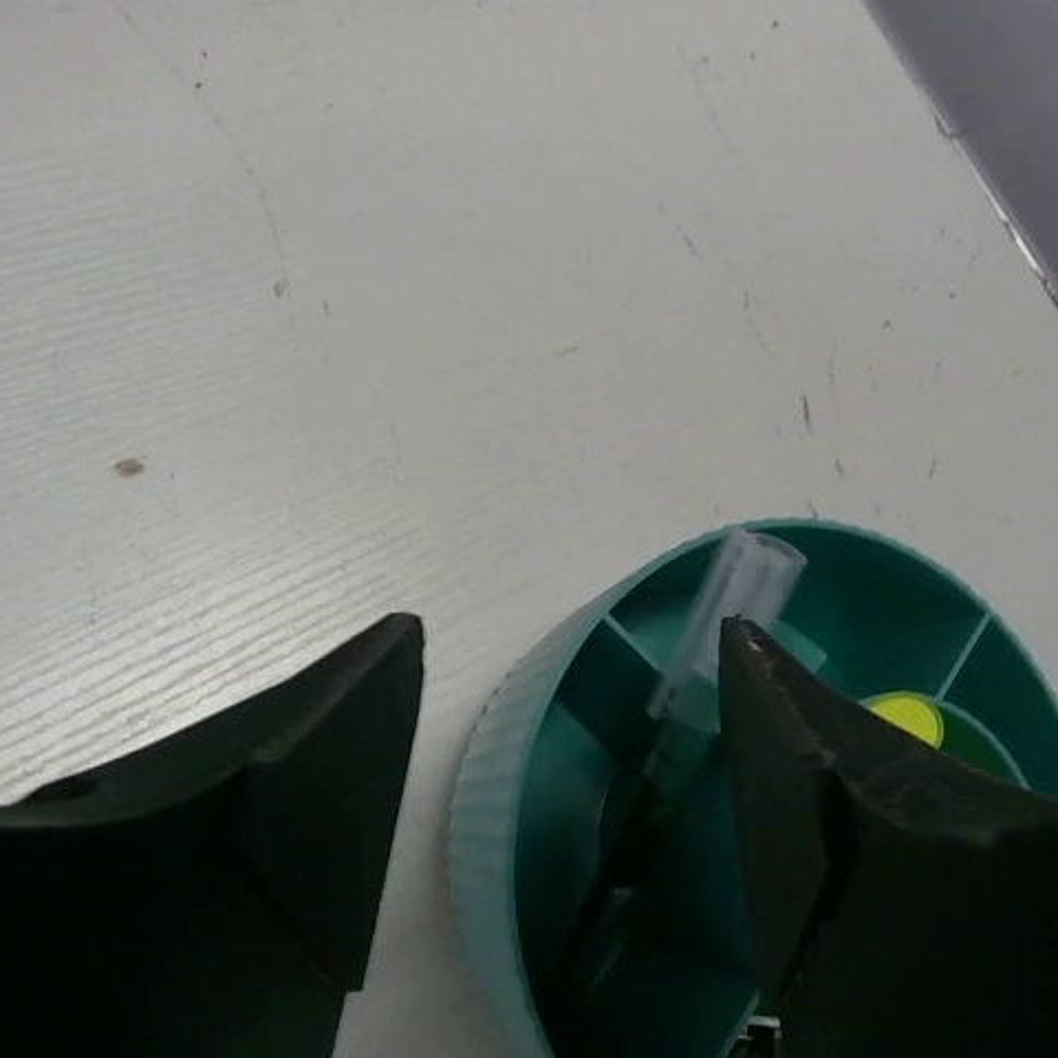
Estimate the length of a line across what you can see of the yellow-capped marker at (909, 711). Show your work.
Actual size ~ 1.3 cm
Edge pixels: (881, 696), (943, 729)
Size in the image = sqrt((943 - 881)**2 + (729 - 696)**2) = 70 px
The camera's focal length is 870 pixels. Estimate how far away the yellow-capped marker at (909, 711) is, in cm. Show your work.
Depth = focal length * actual size / size in the image = 870 * 1.3 / 70 = 16.2 cm
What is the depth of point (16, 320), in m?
0.245
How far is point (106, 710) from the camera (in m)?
0.226
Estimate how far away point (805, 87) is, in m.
0.389
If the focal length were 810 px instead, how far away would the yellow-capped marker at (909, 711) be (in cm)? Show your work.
Depth = focal length * actual size / size in the image = 810 * 1.3 / 70 = 15.0 cm
